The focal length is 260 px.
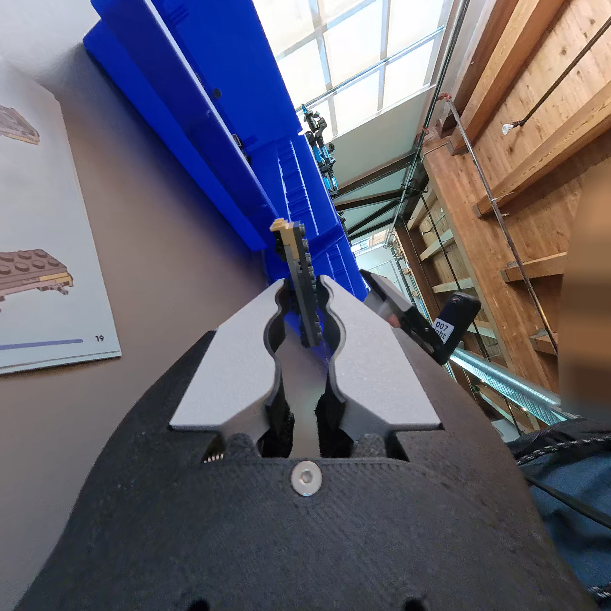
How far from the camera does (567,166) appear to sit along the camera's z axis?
9.448ft

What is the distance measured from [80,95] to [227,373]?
176 mm

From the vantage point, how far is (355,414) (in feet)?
0.222

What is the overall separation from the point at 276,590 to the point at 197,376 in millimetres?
52

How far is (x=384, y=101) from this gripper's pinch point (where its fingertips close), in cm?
474.6

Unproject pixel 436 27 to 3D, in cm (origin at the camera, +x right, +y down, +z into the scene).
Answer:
(147.7, -313.9, 289.8)

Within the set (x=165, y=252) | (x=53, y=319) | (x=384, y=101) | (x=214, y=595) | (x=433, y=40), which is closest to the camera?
(x=214, y=595)

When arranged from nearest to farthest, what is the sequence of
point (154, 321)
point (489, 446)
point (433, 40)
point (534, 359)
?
point (489, 446)
point (154, 321)
point (433, 40)
point (534, 359)

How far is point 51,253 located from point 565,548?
0.416 meters

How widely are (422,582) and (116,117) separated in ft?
0.788

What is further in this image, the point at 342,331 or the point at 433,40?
the point at 433,40

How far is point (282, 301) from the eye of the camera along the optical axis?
0.386 feet

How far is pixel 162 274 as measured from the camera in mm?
147

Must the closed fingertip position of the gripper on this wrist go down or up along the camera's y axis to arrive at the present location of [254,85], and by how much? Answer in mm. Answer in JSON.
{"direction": "up", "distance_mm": 309}

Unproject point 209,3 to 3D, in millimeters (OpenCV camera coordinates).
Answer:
(-117, -367, 312)

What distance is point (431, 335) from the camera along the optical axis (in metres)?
0.338

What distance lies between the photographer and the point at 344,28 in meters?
2.579

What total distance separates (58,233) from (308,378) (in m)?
0.271

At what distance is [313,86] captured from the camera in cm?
308.3

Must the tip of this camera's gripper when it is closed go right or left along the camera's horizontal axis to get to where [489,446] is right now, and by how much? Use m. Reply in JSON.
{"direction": "right", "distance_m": 0.042}

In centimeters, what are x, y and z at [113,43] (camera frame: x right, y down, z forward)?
(-11.2, -15.3, 14.9)

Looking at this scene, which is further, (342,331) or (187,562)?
(342,331)

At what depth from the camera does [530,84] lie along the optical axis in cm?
296.9

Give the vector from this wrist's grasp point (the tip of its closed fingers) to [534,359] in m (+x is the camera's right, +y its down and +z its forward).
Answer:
(3.847, 0.916, 4.149)

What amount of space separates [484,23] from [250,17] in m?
4.224

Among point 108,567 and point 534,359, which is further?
point 534,359

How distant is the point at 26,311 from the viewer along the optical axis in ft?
0.271
